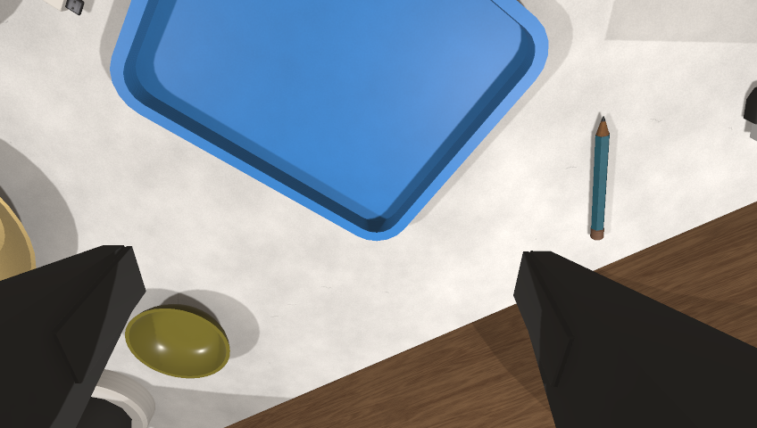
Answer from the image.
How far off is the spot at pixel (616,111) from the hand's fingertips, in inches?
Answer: about 9.1 in
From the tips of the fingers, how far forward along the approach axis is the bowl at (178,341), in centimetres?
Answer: about 17.8 cm
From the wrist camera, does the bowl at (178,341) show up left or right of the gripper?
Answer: left
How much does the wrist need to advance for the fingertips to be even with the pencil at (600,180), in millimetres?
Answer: about 163 mm
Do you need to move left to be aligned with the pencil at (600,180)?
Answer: no
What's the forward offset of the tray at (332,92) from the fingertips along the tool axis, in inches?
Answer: about 6.6 in
